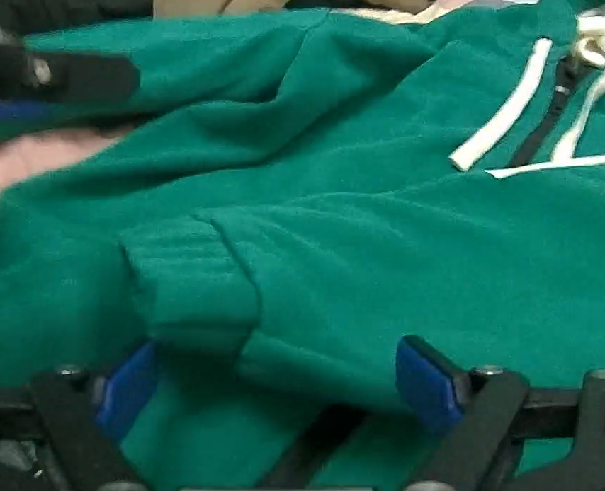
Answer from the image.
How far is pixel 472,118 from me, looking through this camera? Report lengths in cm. About 39.6 cm.
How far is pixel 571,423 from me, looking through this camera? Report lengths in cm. About 8.5 cm.
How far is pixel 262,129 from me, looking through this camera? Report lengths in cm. About 36.1 cm.
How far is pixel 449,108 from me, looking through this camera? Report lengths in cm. About 39.9 cm.
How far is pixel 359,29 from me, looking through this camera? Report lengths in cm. About 41.2 cm.
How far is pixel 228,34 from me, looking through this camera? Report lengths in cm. About 39.5 cm.
